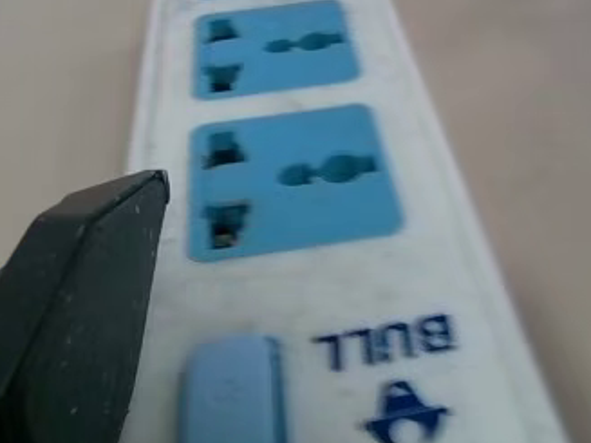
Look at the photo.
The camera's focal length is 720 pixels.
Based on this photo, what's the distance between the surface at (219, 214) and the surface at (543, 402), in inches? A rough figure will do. 2 in
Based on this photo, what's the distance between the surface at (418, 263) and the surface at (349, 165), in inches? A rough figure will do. 1 in
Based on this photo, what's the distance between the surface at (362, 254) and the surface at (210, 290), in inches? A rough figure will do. 1 in
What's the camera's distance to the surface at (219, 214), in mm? 119 mm
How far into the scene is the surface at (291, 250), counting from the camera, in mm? 110 mm
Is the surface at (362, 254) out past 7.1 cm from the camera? yes
